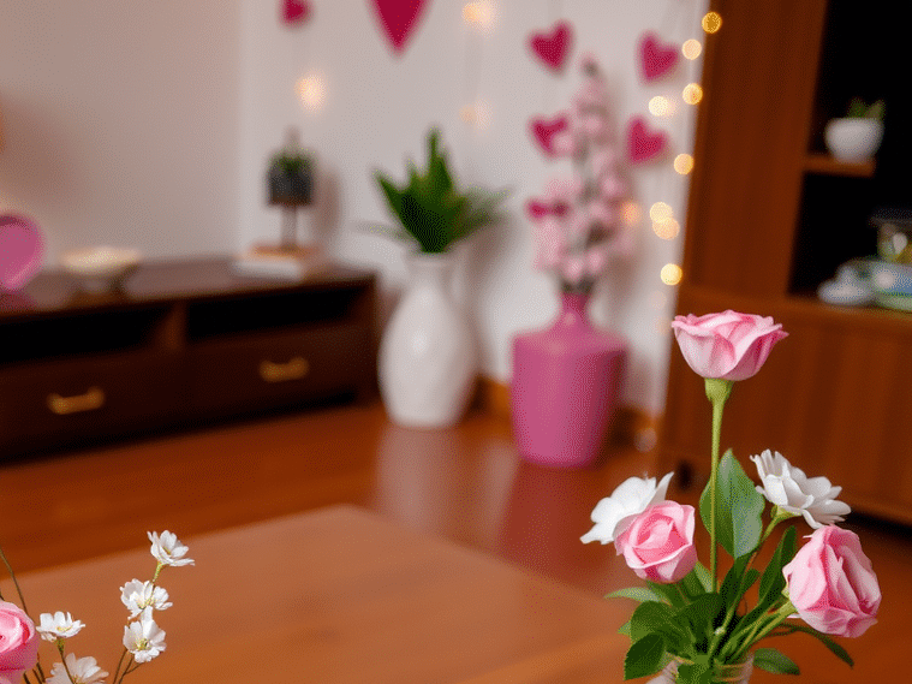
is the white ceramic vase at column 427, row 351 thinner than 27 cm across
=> yes
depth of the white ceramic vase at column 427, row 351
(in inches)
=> about 149.9 in
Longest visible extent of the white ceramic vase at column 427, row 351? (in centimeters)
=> about 30.1 cm
